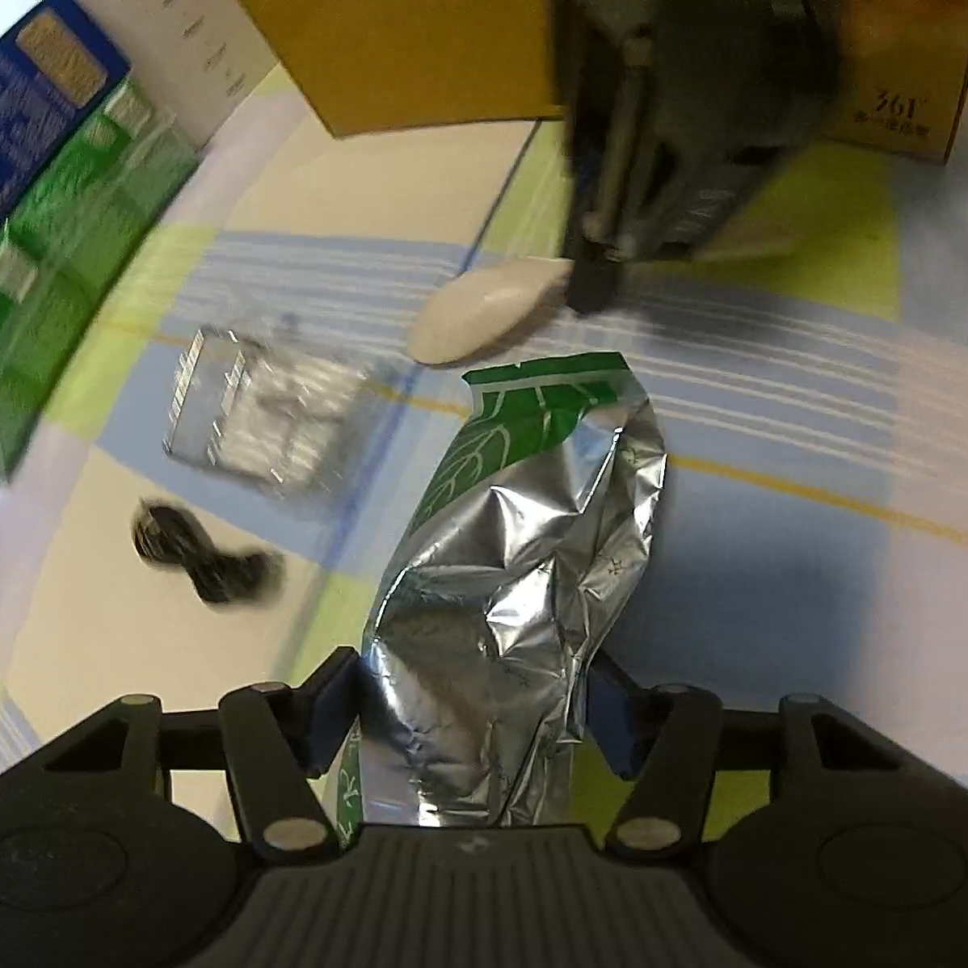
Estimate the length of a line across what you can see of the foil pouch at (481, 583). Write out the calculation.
True size ≈ 5.0 cm
Edge pixels: (393, 555), (611, 625)
Apparent size = √((611 − 393)² + (625 − 555)²) = 229 px
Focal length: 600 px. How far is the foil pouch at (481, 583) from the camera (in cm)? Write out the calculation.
Distance from the camera = focal length × true size / apparent size = 600 × 5.0 / 229 = 13.1 cm
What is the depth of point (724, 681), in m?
0.15
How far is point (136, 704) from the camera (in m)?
0.09
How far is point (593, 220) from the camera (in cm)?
15.8
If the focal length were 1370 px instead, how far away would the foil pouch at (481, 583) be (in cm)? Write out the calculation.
Distance from the camera = focal length × true size / apparent size = 1370 × 5.0 / 229 = 29.9 cm
